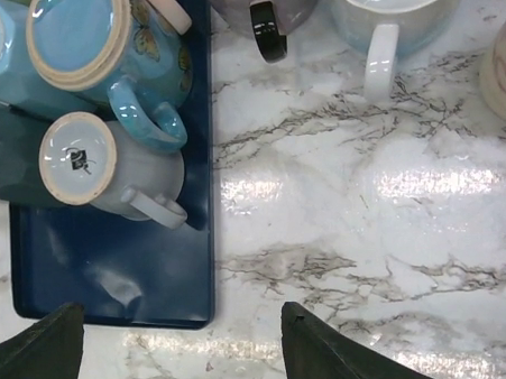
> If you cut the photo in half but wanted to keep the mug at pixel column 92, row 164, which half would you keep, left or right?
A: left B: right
A
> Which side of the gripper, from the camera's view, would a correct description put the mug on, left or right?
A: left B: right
A
